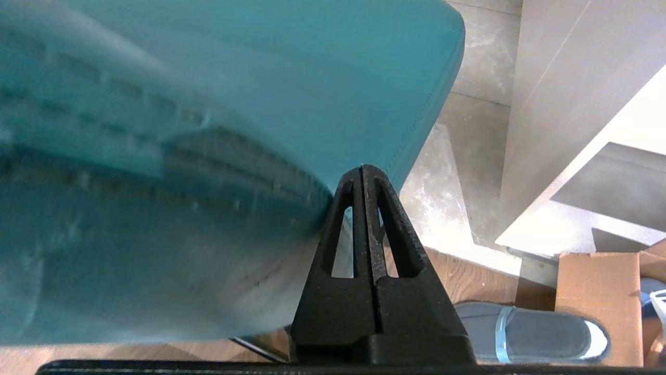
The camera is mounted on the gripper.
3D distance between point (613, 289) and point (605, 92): 358 mm
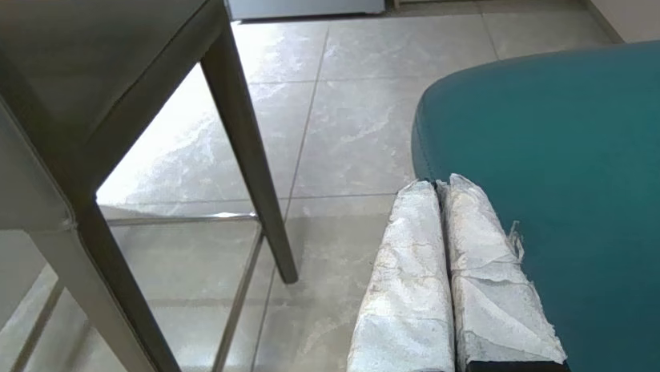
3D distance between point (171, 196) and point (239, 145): 601 mm
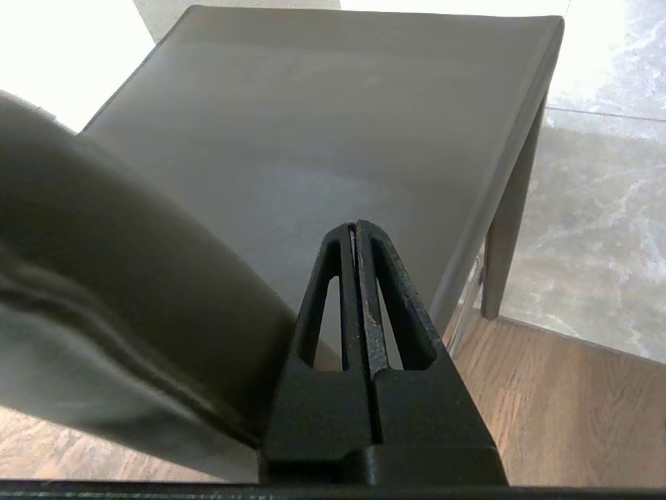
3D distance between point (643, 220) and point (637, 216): 13 mm
